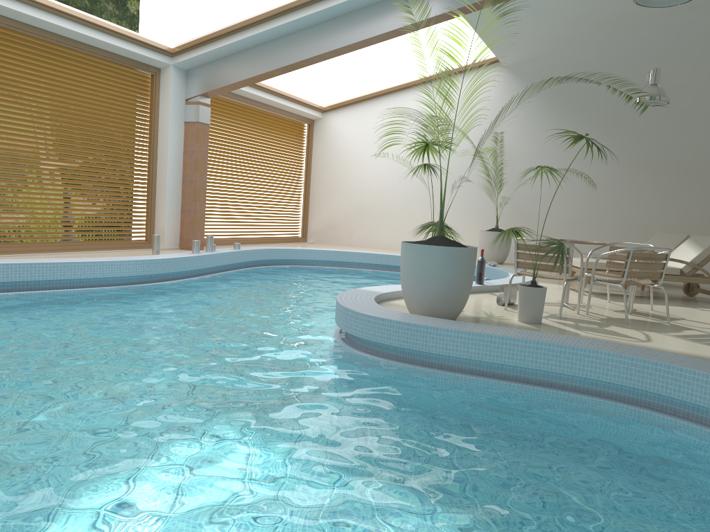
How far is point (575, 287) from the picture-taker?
8.16 meters

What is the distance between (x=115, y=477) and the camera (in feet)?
8.23

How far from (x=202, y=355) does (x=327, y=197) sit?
35.2ft

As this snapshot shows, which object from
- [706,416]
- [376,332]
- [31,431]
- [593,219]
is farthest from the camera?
[593,219]

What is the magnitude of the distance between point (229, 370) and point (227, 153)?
29.6 ft

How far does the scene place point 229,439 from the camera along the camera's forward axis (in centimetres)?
299

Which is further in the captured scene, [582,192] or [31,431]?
[582,192]

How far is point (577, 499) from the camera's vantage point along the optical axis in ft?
8.53

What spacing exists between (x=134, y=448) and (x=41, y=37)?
7.36 meters

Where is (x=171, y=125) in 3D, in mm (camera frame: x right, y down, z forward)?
(-3060, -2343, 10261)

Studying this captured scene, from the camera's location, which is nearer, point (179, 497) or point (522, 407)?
point (179, 497)

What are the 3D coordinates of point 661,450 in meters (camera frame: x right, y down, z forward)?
(1.61, 0.97, 3.24)

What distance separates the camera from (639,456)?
10.3 feet

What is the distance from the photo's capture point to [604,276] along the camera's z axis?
22.2ft

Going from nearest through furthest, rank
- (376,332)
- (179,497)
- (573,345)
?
(179,497)
(573,345)
(376,332)

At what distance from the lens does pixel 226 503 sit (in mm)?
2354

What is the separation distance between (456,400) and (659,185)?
9.99 metres

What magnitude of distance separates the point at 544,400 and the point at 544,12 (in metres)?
8.43

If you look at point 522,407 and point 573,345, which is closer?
point 522,407

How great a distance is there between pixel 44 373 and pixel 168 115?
717cm

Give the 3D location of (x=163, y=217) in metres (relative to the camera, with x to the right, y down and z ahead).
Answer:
(-3.23, -0.81, 10.36)

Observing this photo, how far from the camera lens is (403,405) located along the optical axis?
3.70 meters

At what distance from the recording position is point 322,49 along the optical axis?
9.38 meters
